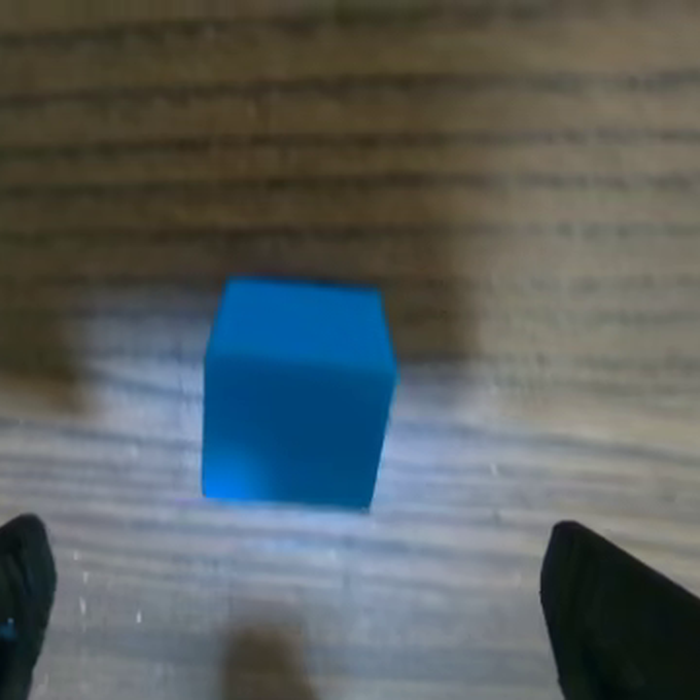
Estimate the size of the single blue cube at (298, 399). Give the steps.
Actual span: about 3.6 cm
Opposite edges: (291, 504), (307, 283)
Apparent span = sqrt((307 - 291)^2 + (504 - 283)^2) = 222 px
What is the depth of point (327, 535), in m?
0.14
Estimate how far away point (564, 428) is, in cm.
12.2
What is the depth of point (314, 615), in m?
0.15
